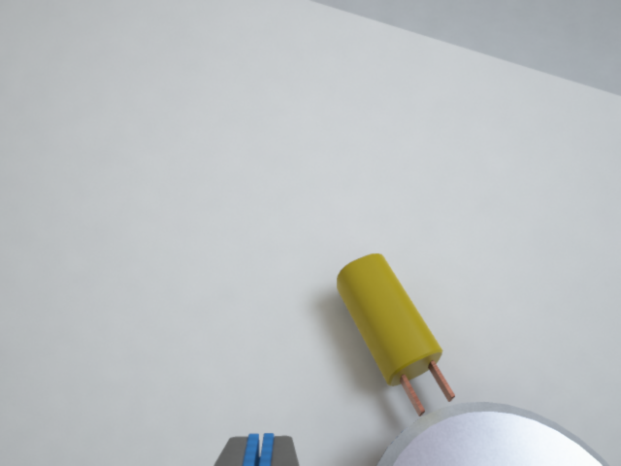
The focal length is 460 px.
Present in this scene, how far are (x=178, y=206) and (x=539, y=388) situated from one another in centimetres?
18.9

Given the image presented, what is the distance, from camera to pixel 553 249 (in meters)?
0.218

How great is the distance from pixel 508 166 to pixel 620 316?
92 mm

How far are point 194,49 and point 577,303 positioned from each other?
282mm

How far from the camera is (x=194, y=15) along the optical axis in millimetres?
348

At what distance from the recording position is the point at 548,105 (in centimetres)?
27.5

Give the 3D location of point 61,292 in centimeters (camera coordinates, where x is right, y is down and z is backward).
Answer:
(-11.8, 2.8, -21.7)

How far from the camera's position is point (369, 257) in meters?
0.190

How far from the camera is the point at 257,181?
251 mm

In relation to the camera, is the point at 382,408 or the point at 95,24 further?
the point at 95,24

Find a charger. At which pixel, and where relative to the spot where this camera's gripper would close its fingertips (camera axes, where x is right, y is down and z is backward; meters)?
(390, 324), offset (0.041, -0.013, -0.073)

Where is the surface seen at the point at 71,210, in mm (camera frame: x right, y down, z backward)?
(-128, -12, -245)

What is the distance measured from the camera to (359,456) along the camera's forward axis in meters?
0.172

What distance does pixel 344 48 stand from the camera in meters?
0.316

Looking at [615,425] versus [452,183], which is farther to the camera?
[452,183]

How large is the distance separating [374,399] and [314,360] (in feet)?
0.094

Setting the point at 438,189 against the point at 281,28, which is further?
the point at 281,28

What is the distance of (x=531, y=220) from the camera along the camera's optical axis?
228 mm
